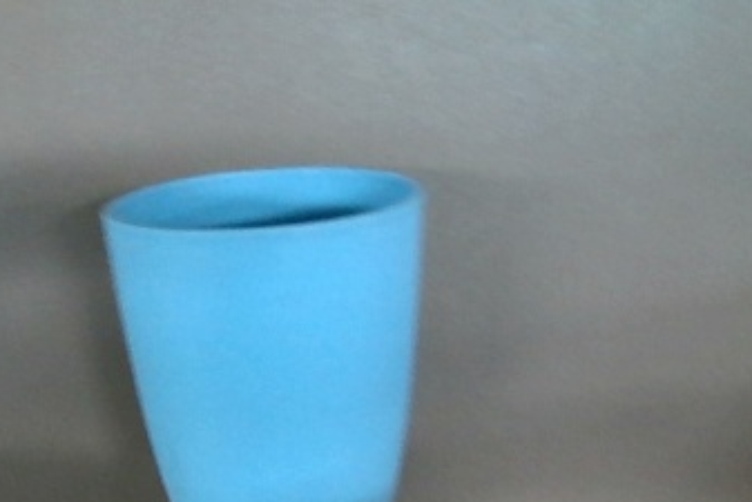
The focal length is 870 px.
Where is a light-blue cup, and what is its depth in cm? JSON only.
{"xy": [268, 284], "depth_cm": 19.3}
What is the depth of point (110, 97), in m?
0.23
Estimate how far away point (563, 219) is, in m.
0.24
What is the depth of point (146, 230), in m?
0.20
